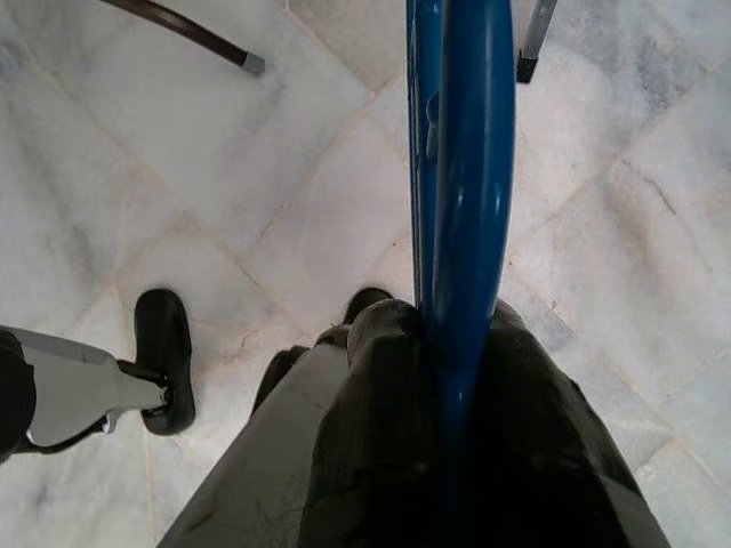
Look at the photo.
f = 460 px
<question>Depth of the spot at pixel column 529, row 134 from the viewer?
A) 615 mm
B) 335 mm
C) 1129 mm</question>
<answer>A)</answer>
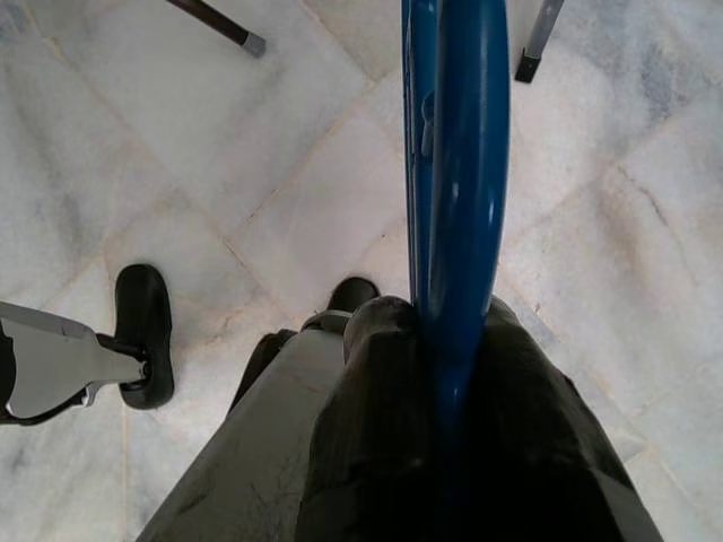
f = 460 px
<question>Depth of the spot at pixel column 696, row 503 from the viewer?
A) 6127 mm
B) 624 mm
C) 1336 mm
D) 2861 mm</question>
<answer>B)</answer>
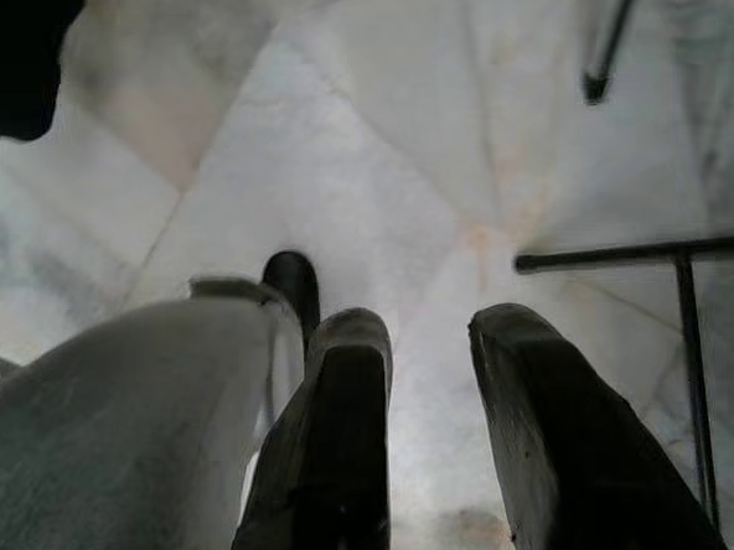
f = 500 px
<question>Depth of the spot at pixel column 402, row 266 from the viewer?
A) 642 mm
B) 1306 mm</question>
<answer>A)</answer>
